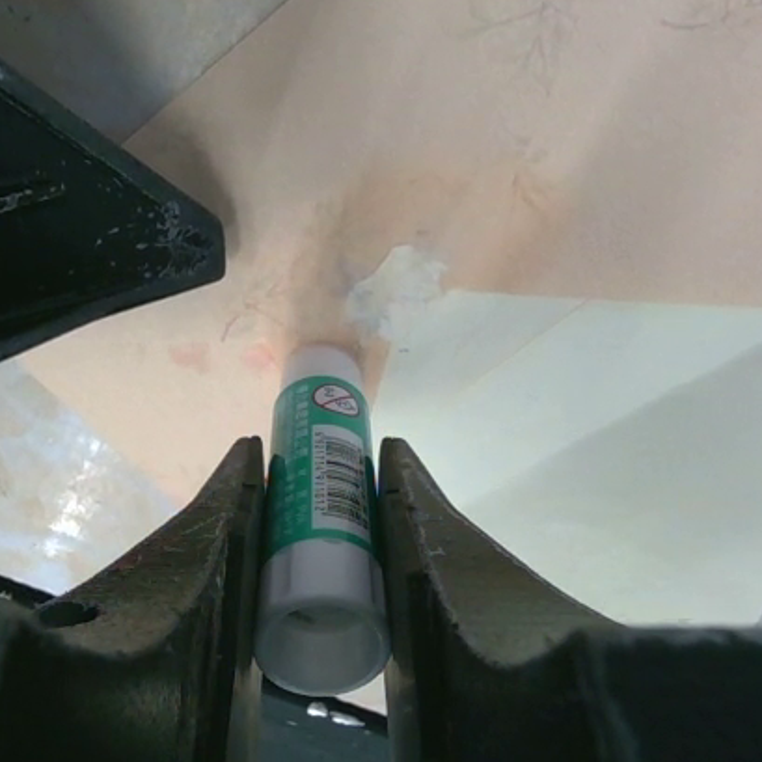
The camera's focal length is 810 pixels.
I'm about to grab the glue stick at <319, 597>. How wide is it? 1.3 centimeters
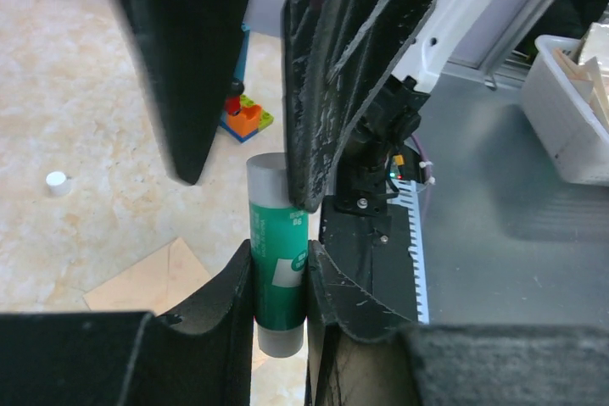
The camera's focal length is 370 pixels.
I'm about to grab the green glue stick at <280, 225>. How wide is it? 1.8 centimeters
